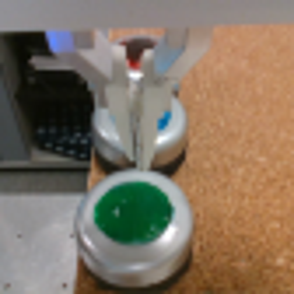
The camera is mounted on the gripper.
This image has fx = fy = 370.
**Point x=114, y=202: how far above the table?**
3.9 cm.

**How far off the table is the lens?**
21.7 cm.

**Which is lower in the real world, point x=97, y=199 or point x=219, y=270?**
Point x=219, y=270.

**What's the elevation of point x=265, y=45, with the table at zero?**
0.0 cm.

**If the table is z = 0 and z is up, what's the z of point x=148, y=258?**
3.2 cm.

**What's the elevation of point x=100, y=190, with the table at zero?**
3.7 cm.

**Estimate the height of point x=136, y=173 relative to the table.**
3.7 cm.

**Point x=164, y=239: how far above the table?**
3.5 cm.

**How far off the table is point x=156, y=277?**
2.1 cm.

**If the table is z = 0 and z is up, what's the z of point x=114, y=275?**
2.4 cm.

